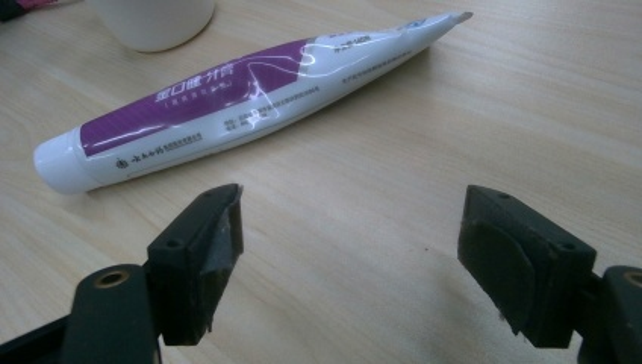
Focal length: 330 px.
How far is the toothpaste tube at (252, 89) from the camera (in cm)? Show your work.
True span ≈ 3.5 cm
Edge pixels: (241, 59), (269, 132)
Span in the image = √((269 − 241)² + (132 − 59)²) = 78 px
Distance = focal length × true span / span in the image = 330 × 3.5 / 78 = 14.8 cm
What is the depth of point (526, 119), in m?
0.14
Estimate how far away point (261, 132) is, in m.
0.15
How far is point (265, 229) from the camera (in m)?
0.14
